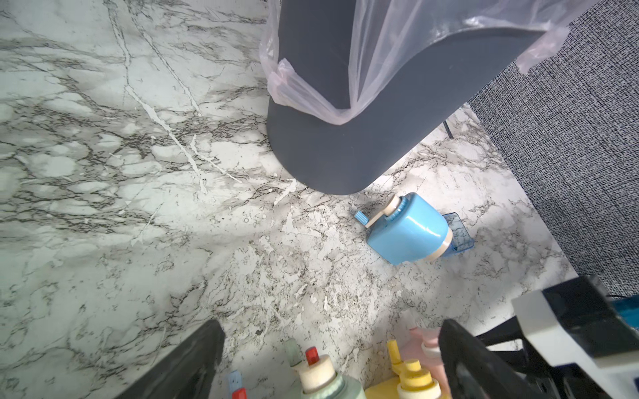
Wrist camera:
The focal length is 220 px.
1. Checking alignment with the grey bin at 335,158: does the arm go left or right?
right
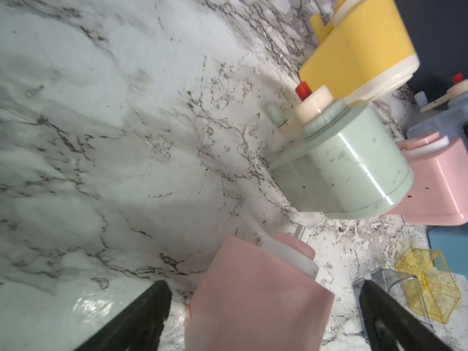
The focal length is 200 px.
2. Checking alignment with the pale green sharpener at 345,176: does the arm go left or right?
right
